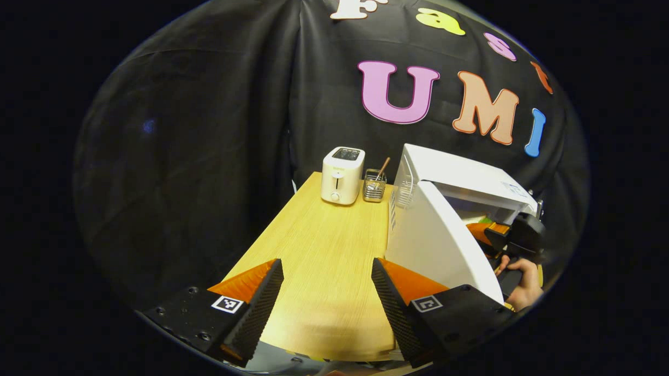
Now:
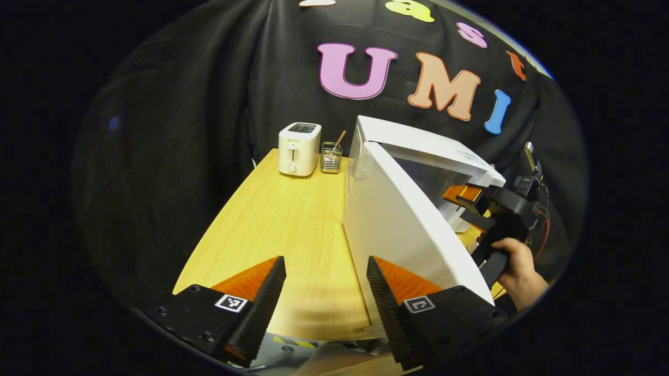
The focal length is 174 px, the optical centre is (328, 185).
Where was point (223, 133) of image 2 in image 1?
[264, 154]
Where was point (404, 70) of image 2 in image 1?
[447, 91]
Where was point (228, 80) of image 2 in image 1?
[267, 99]
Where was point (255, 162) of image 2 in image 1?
[296, 185]
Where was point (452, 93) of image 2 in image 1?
[494, 115]
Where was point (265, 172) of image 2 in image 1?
[307, 197]
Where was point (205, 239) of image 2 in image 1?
[239, 265]
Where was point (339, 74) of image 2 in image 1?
[382, 96]
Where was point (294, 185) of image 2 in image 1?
[336, 212]
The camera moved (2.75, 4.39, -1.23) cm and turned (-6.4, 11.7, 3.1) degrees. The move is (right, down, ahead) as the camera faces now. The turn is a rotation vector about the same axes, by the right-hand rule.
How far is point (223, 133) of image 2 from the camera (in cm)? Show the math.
In image 1: (264, 154)
Lens distortion: too large to triangulate
Depth by eye ≈ 55.0 cm
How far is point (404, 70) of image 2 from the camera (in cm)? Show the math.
In image 1: (447, 91)
Lens distortion: too large to triangulate
Depth by eye ≈ 48.9 cm
